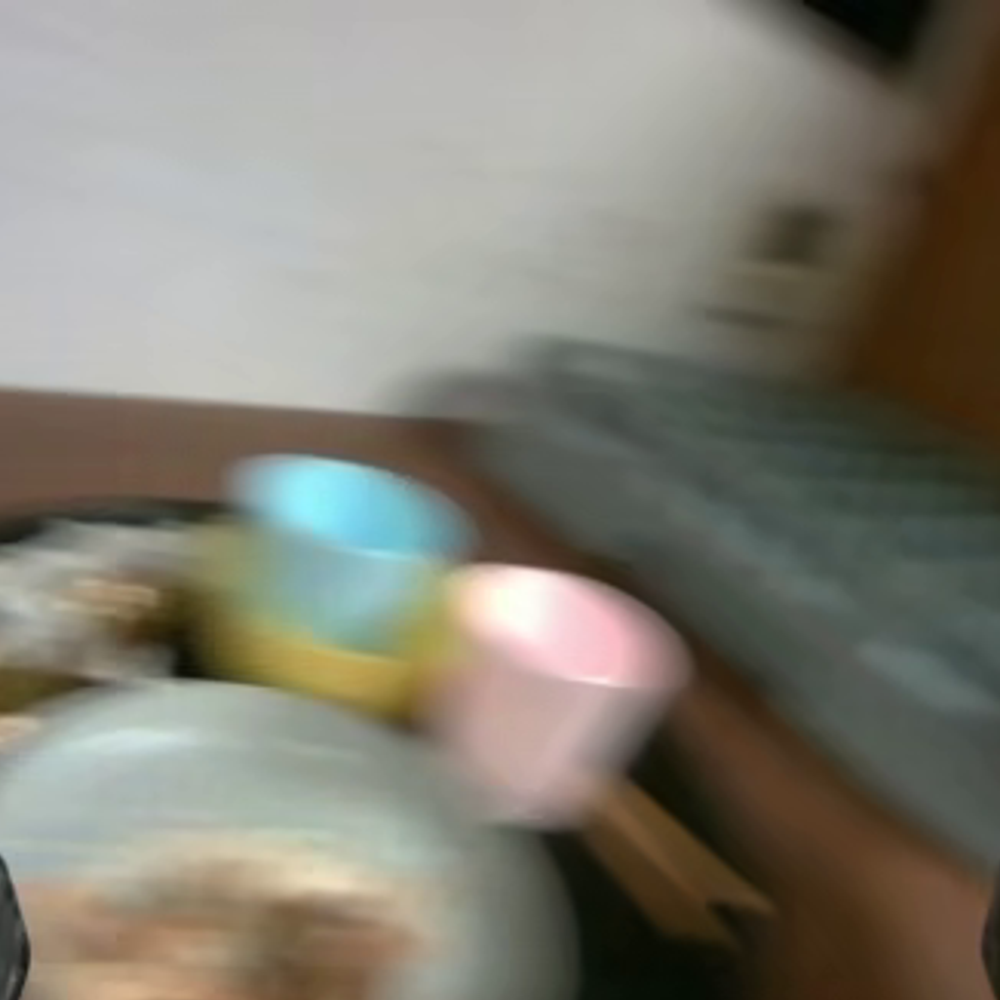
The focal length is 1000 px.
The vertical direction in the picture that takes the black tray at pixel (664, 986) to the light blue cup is up.
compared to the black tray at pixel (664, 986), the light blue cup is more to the left in this shot.
